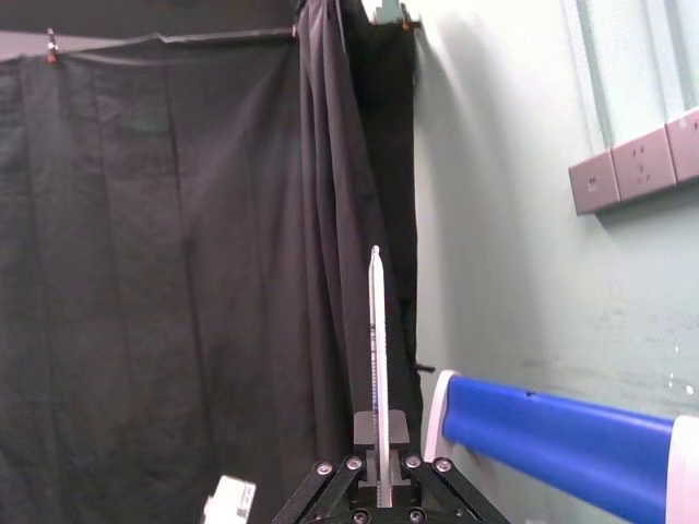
Input: For this image, determine the depth of pixel <563, 465>. [cm]
Output: ~33.5 centimeters
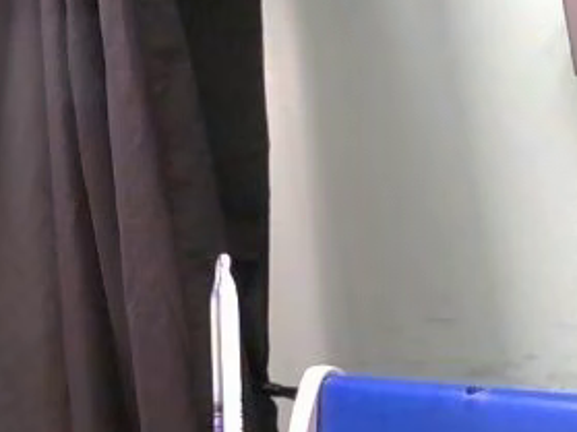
Input: For this image, determine the depth of pixel <429, 323>. [cm]
Output: ~102.5 centimeters
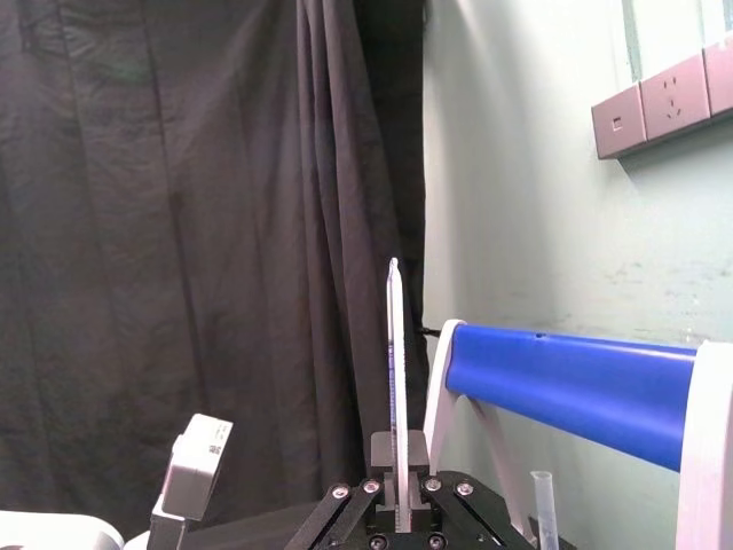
Input: For this image, determine the depth of pixel <435, 164>. [cm]
Output: ~125.1 centimeters
